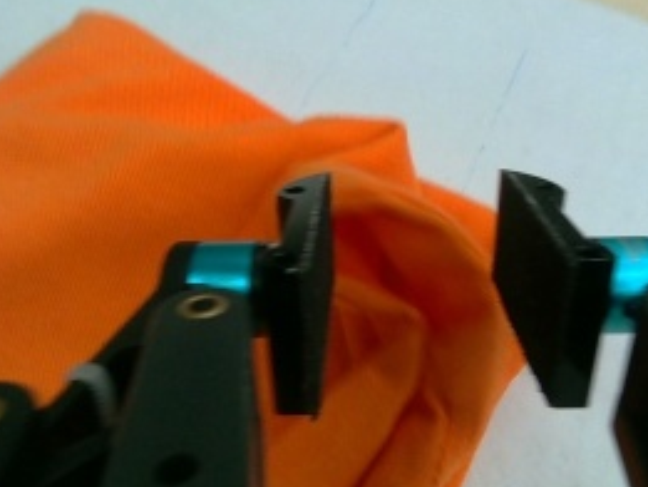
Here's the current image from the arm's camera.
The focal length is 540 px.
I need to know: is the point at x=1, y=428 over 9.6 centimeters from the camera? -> no
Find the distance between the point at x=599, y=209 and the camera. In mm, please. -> The depth is 194 millimeters.
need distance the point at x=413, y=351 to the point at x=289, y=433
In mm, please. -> Estimated: 37 millimeters.
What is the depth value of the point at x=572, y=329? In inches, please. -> The point at x=572, y=329 sits about 3.2 inches away.
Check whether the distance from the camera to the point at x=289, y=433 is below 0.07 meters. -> no
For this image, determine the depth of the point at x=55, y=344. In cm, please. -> Its depth is about 14.5 centimeters.
